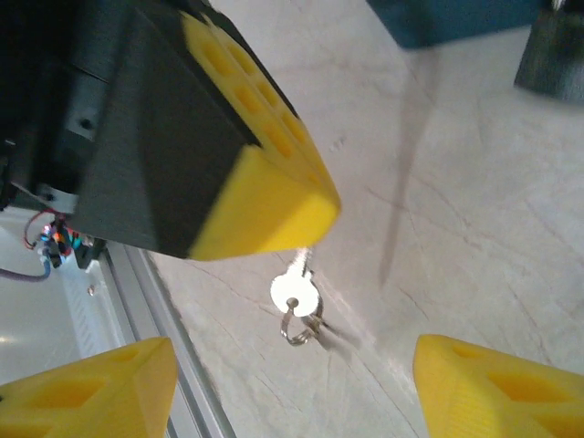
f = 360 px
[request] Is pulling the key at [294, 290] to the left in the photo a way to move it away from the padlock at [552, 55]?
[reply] yes
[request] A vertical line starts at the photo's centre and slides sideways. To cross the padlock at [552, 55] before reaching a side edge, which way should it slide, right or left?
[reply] right
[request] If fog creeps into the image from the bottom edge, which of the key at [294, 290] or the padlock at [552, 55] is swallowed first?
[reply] the key
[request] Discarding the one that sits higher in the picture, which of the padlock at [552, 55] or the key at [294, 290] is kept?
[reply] the key
